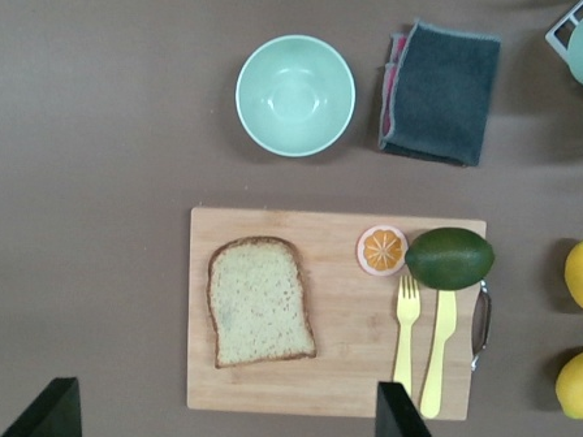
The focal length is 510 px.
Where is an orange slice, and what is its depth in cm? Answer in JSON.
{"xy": [383, 246], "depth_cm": 56.0}
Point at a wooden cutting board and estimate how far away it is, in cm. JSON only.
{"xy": [350, 302], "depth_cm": 57.2}
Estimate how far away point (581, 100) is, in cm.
55.4
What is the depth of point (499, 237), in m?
0.572
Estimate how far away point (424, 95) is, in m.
0.534
